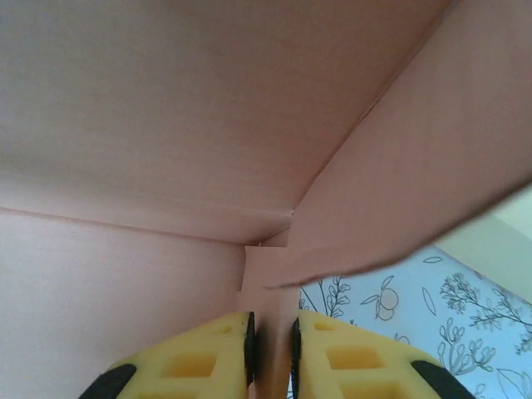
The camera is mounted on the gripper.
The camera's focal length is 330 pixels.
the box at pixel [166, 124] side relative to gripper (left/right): Left
